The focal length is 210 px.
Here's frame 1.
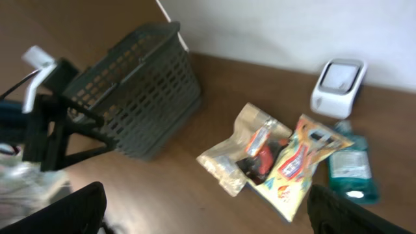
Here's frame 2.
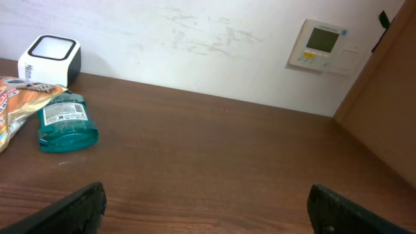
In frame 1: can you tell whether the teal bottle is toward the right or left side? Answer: right
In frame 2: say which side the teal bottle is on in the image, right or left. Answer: left
